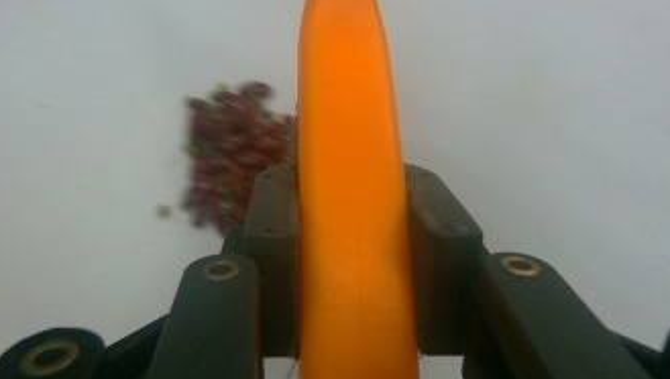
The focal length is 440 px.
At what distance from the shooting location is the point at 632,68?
0.770ft

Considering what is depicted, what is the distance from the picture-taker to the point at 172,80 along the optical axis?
0.214 m

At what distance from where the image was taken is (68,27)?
0.740 feet

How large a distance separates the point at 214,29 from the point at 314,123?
0.178m

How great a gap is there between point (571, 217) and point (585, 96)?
0.222 feet

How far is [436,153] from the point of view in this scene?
8.07 inches

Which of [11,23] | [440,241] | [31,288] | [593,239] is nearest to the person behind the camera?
[440,241]

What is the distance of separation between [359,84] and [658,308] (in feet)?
0.559

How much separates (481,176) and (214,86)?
132 millimetres

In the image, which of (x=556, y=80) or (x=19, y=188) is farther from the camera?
(x=556, y=80)

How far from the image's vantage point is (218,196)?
0.187 meters

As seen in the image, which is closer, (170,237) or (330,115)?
(330,115)

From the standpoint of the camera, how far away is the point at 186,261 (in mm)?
175

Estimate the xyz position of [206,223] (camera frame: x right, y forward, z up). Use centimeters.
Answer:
(-5.4, 18.3, -1.4)

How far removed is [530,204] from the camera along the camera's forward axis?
0.645 feet

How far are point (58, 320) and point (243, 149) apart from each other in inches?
3.97

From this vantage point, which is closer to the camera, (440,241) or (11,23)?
(440,241)

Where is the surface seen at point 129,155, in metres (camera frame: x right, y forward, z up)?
(-0.093, 0.195, 0.015)

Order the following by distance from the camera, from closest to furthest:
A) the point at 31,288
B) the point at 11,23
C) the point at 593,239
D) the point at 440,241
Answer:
the point at 440,241 → the point at 31,288 → the point at 593,239 → the point at 11,23

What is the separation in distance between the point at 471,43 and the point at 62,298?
22.4 cm

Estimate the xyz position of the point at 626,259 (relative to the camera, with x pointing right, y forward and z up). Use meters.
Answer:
(0.120, 0.188, -0.029)

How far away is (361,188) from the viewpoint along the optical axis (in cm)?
7.3

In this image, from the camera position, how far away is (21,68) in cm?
21.3
